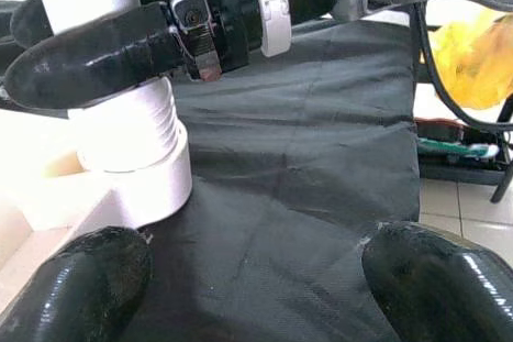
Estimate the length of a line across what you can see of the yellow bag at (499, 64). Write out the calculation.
Real size ≈ 16.3 cm
Endpoints: (480, 14), (511, 94)
Apparent size = √((511 − 480)² + (94 − 14)²) = 86 px
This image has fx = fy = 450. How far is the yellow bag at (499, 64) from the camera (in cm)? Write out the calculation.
Distance from the camera = focal length × real size ÷ apparent size = 450 × 16.3 ÷ 86 = 85.3 cm
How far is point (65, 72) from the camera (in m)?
0.16
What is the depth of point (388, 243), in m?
0.09
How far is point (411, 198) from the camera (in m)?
0.24
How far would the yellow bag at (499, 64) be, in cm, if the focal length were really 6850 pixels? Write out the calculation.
Distance from the camera = focal length × real size ÷ apparent size = 6850 × 16.3 ÷ 86 = 1298.3 cm
